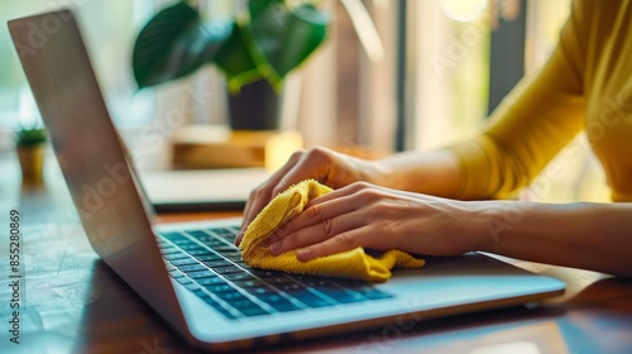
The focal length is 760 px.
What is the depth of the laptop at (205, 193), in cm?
128.2
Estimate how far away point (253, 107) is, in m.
2.020
